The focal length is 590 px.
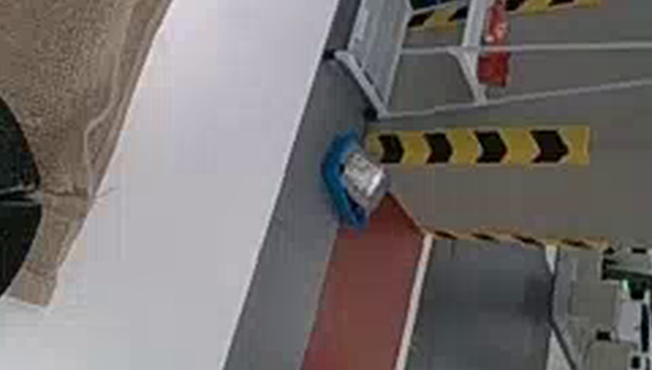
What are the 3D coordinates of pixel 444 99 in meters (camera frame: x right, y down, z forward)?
(0.441, -0.329, 2.370)

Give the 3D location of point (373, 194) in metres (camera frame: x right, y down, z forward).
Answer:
(0.165, 0.036, 2.242)

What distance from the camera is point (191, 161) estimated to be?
395 mm

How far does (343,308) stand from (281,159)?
192.4 cm

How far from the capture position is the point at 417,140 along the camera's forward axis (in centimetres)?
235.5

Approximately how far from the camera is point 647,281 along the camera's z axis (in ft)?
29.487

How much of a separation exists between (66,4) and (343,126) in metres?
2.024

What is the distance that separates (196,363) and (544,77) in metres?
2.110

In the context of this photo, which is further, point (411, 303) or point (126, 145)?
point (411, 303)

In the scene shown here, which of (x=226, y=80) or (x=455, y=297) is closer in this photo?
(x=226, y=80)

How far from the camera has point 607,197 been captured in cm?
228.9

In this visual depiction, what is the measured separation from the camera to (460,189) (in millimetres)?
2505

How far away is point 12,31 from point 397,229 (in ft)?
8.515

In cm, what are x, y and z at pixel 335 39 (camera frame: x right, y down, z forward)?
(2.5, -53.6, 221.5)

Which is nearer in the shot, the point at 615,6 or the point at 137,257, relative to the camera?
the point at 137,257

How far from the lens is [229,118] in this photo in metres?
0.429

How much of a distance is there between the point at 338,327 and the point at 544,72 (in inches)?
47.69

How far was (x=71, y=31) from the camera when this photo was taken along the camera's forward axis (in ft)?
0.928

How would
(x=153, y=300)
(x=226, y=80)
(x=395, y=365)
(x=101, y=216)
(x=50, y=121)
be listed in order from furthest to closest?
(x=395, y=365), (x=226, y=80), (x=153, y=300), (x=101, y=216), (x=50, y=121)

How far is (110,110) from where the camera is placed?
314 mm

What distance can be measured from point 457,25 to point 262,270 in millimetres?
1359

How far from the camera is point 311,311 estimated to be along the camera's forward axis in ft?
6.971

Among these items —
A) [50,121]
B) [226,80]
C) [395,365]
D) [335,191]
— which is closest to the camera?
[50,121]
